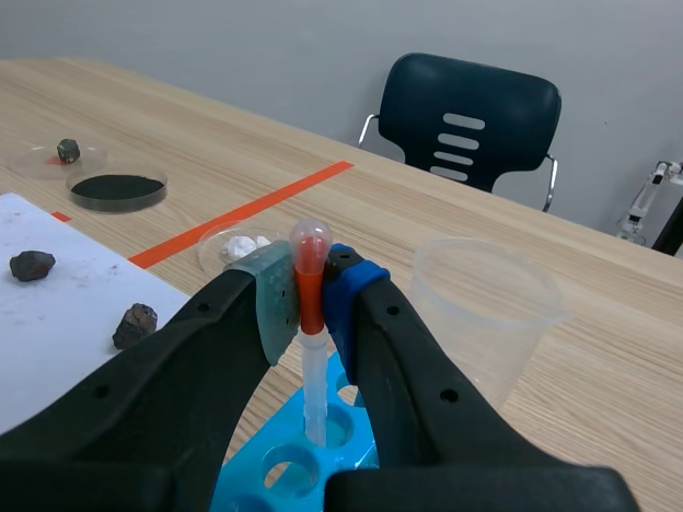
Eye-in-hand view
Which is closer to where the photo was taken from, point (450, 14) or the dropper at (310, 320)?
the dropper at (310, 320)

I want to know how far point (359, 169) is from the camera. Round it.
57 centimeters

Which is closest to the camera between point (275, 409) and point (22, 209)?
point (275, 409)

Range to point (484, 113)? Round it.
111 centimeters

How far away does point (351, 187) sit from the point where this was shot? Round it.
52 centimeters

Find the distance between point (359, 169) and the dropper at (310, 320). Round it.
47 centimeters

Calculate the distance from point (22, 209) to point (351, 187). Round it.
33 centimeters

